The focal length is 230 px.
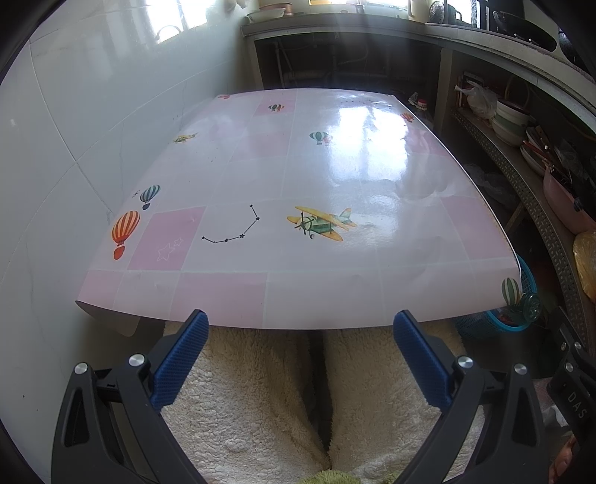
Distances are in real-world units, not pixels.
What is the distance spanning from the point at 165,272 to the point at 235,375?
13.1 centimetres

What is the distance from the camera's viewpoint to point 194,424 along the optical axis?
0.146 meters

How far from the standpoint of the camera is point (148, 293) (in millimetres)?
206

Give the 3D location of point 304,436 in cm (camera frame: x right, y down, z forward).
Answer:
(0.6, 19.7, 18.4)

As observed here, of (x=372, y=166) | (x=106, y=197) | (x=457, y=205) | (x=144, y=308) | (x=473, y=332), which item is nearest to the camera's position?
(x=144, y=308)

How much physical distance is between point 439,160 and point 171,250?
392 millimetres

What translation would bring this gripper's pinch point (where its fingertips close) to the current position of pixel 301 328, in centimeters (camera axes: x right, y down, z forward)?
(0.3, 2.5, 4.2)

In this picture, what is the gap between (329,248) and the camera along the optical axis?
0.212m

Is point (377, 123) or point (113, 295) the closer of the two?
point (113, 295)

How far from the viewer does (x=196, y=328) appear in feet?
0.306

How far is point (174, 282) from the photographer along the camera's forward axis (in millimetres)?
211

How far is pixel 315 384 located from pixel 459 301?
213 mm

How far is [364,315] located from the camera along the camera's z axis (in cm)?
17.1

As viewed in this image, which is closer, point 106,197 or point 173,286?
point 173,286

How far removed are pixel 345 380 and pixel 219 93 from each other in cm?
95.9

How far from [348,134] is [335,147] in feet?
0.168

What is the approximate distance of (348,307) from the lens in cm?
17.7

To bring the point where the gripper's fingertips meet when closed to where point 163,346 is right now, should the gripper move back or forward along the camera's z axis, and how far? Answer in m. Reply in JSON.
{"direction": "back", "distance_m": 0.057}

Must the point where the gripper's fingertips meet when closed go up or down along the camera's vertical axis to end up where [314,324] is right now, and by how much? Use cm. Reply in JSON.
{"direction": "down", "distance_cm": 2.2}

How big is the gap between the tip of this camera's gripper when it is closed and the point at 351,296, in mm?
68

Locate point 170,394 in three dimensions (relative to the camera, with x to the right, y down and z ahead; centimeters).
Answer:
(-4.6, 5.2, 6.1)

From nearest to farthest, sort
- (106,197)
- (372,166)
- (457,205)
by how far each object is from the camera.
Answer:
(457,205) < (372,166) < (106,197)

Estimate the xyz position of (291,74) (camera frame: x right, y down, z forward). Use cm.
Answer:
(-4.7, -128.5, 130.5)

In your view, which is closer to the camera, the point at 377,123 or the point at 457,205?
the point at 457,205

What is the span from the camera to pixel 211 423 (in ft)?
0.489

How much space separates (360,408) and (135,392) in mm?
189

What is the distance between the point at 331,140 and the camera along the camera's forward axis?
336 millimetres
